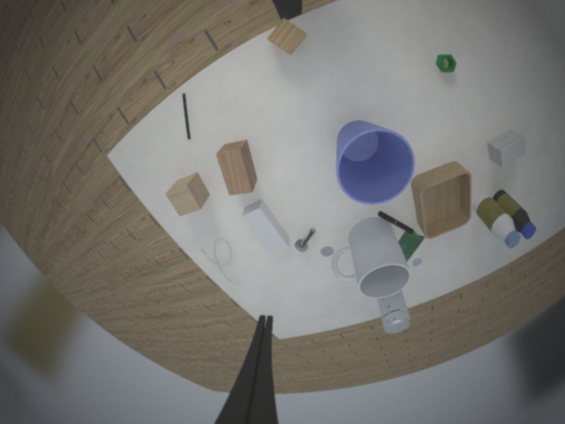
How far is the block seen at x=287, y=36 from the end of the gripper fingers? 27.3 centimeters.
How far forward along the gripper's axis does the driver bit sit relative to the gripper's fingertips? 21.4 centimeters.
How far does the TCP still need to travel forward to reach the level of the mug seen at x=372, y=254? 19.8 centimeters.
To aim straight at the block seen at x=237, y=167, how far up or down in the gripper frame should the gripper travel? 7.7 centimeters up.
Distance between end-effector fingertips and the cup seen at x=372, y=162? 26.5 centimeters.
